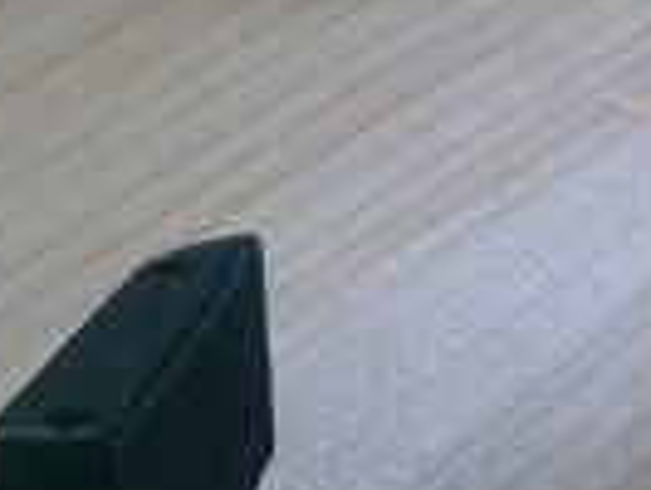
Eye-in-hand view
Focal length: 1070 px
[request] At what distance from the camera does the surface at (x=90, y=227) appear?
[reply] 6.2 inches
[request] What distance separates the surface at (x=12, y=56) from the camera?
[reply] 7.1 inches
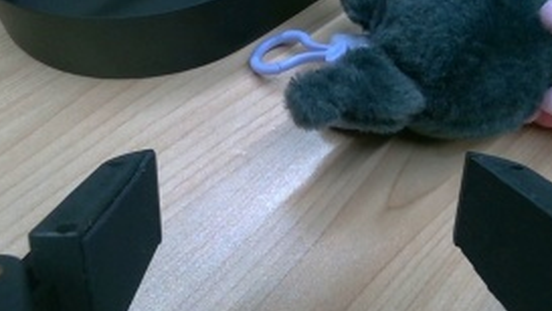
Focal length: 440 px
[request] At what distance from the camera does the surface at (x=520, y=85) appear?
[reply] 5.3 inches
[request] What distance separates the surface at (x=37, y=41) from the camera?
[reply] 7.0 inches
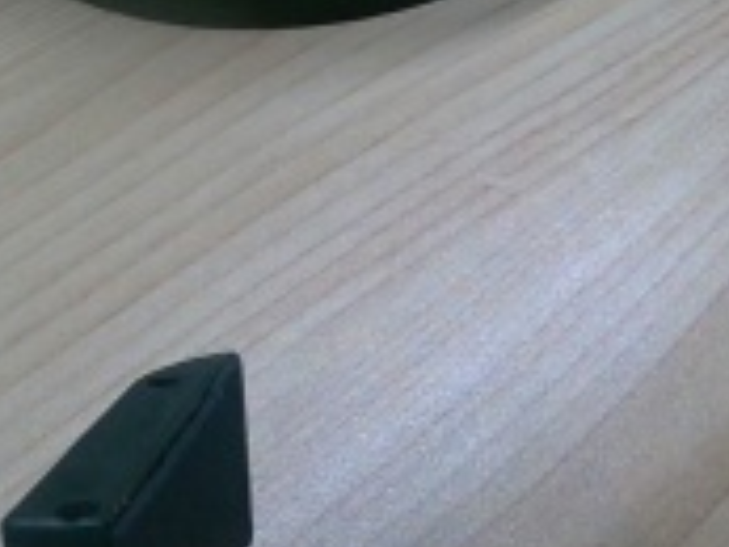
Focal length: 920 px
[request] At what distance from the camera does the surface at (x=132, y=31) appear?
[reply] 7.5 inches
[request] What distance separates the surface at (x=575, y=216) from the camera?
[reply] 6.0 inches
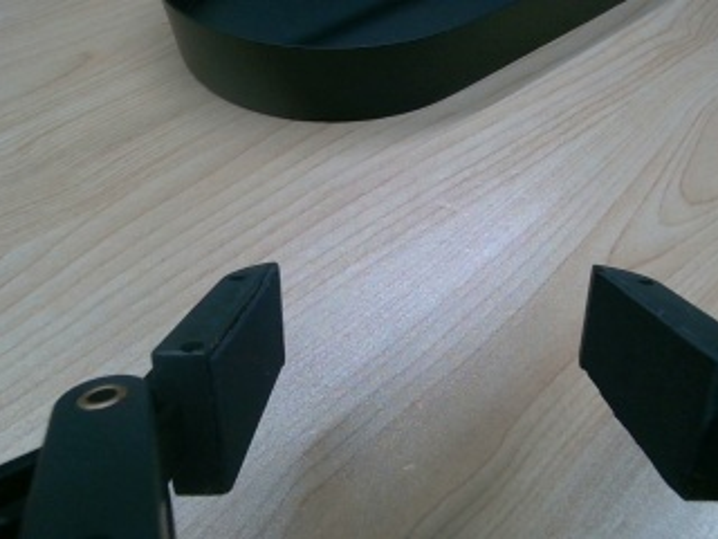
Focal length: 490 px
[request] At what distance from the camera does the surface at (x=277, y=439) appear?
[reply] 4.8 inches
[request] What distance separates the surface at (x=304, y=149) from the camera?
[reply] 7.1 inches
